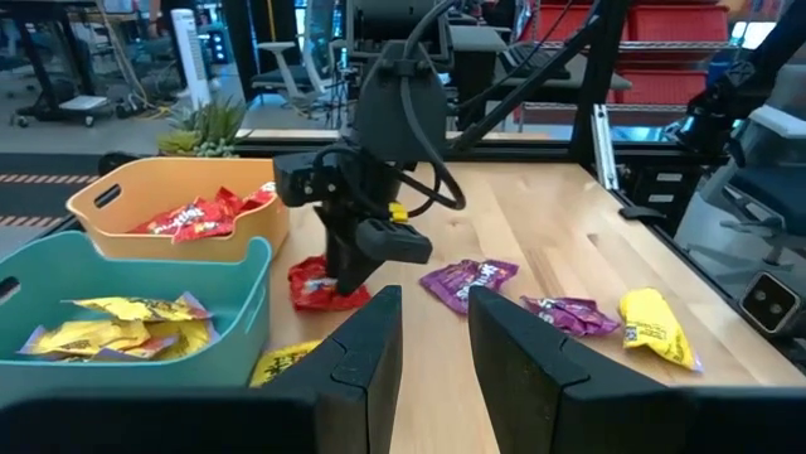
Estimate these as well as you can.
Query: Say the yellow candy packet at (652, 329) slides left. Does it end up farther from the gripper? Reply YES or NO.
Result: NO.
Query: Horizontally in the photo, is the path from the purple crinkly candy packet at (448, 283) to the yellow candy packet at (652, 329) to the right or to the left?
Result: Right.
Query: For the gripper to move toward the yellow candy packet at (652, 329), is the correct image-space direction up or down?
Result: Down.
